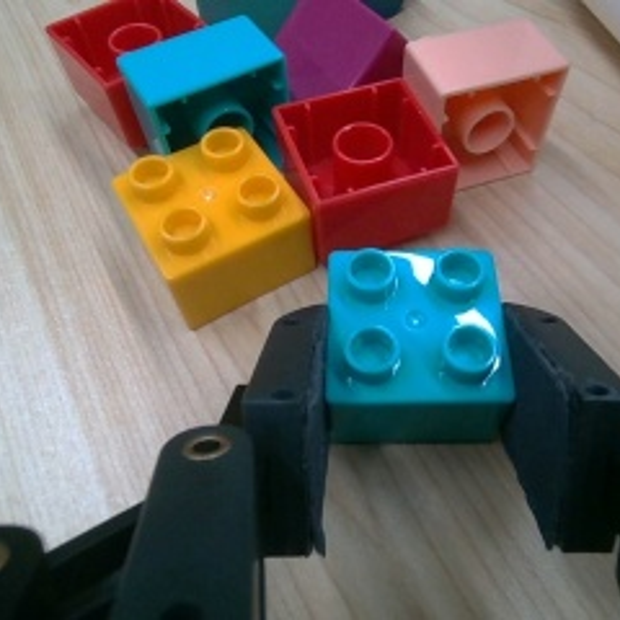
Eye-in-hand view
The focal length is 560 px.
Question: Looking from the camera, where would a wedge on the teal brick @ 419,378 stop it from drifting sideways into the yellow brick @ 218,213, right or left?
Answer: Left

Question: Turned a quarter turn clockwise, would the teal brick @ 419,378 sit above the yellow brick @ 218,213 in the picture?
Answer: No

